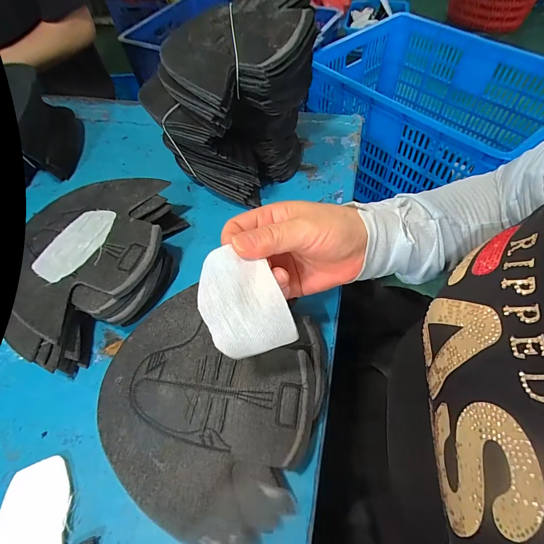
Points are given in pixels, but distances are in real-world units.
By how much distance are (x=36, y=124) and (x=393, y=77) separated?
1.169 meters

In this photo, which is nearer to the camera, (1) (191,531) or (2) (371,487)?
(1) (191,531)

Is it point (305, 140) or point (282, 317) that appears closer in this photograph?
point (282, 317)

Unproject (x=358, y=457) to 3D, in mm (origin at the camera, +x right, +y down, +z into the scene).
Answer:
(98, 208, 356)

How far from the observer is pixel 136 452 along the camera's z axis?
24.4 centimetres

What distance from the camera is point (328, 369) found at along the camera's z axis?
11.78 inches

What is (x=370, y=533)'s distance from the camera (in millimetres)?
331

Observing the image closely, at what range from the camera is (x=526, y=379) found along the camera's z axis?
0.150 meters

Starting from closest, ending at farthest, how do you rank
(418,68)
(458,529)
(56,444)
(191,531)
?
(458,529) → (191,531) → (56,444) → (418,68)

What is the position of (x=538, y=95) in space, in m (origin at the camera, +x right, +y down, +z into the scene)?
(0.750, -0.497, 0.894)

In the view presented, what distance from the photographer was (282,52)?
302mm

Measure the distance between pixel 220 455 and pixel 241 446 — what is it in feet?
0.054

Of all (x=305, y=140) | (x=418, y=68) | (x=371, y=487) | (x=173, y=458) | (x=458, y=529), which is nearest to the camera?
(x=458, y=529)

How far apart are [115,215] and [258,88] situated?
0.208 meters

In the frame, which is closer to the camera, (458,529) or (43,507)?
(458,529)

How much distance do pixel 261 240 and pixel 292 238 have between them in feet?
0.071

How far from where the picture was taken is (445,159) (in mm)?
731

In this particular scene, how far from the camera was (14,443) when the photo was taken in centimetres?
28.4

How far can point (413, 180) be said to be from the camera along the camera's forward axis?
0.843 meters

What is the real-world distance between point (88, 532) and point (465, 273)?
33.4 cm

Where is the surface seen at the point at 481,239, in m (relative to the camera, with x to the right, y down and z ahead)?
(0.192, -0.030, 0.291)

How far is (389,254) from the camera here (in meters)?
0.262

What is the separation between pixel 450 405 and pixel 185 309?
225 mm
